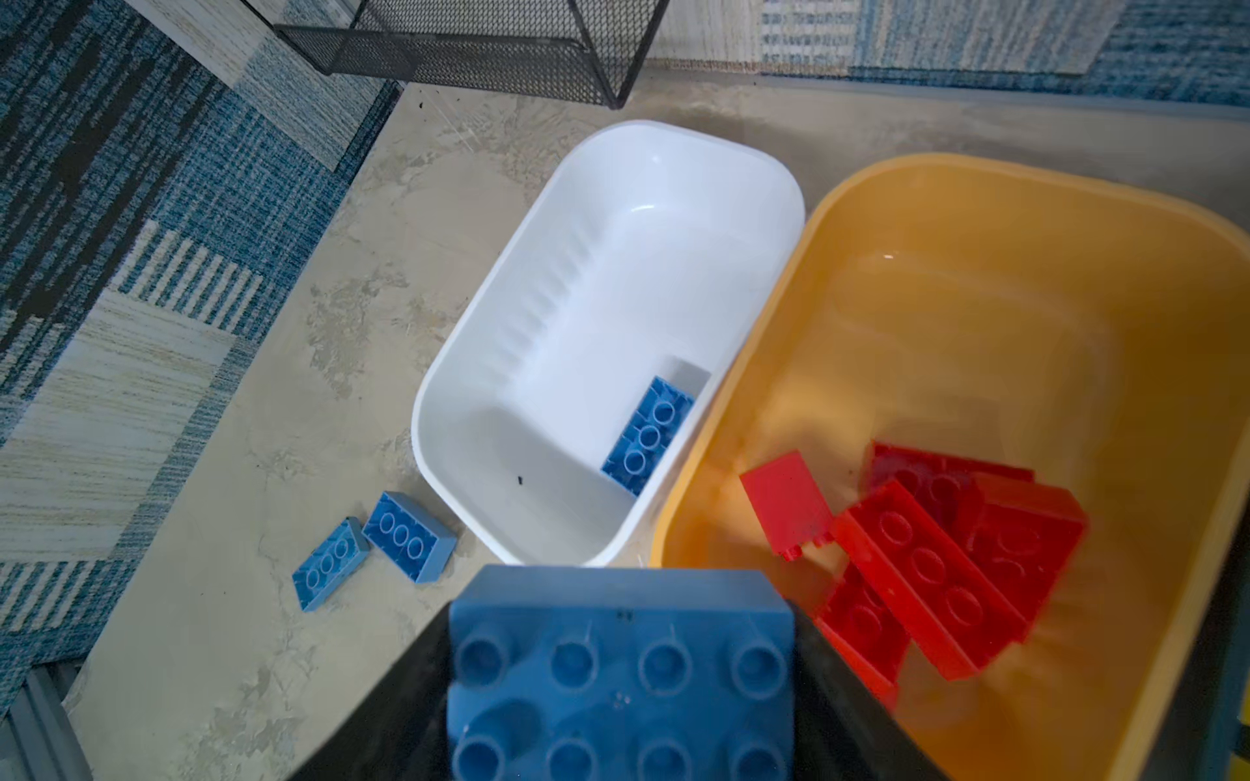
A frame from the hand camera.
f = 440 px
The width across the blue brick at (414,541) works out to 1.5 inches.
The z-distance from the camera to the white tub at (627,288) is 12.5 inches.
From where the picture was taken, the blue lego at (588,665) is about 2.6 inches away.
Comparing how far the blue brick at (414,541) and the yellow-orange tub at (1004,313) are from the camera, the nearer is the yellow-orange tub.
